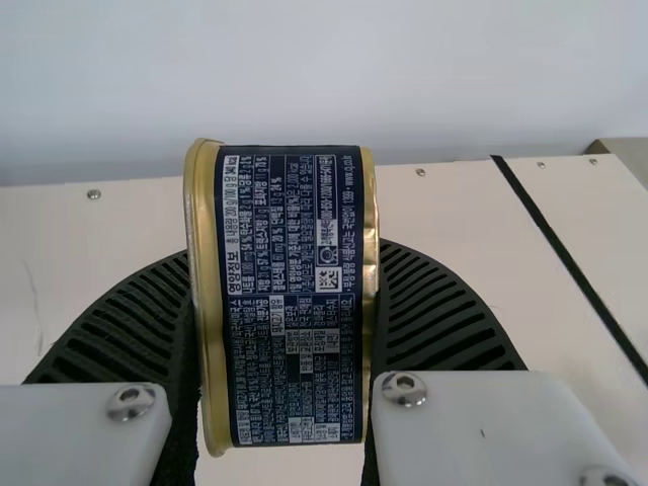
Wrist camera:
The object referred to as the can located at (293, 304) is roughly 8.0cm long.
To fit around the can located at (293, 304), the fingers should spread 4.6cm.
